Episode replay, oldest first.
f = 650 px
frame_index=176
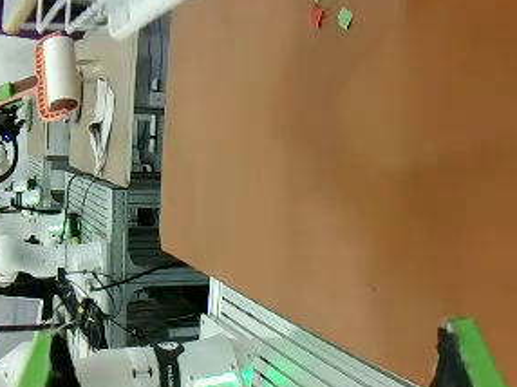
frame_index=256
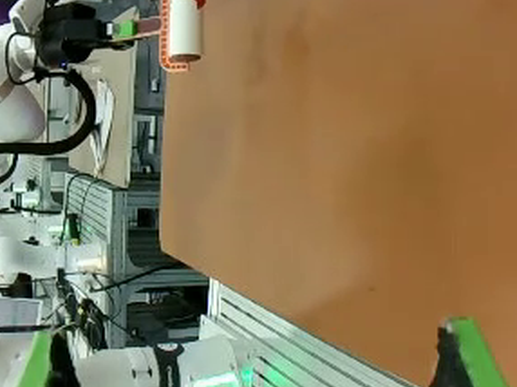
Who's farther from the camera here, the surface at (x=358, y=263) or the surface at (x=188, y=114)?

The surface at (x=188, y=114).

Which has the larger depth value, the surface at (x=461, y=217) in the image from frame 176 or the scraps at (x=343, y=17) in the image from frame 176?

The scraps at (x=343, y=17) in the image from frame 176.

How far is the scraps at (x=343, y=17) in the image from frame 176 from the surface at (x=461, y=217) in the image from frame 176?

28.4cm.

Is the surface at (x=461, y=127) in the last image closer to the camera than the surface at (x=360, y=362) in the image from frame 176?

Yes.

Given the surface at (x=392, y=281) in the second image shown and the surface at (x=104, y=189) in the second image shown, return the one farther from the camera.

The surface at (x=104, y=189) in the second image shown.

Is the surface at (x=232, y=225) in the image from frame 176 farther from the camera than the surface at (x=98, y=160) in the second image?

No.

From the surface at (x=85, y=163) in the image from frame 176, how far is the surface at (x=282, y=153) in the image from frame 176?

178.5cm.

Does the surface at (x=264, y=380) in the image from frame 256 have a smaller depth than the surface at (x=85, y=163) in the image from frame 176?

Yes.

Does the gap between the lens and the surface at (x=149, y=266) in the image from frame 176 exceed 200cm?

Yes.

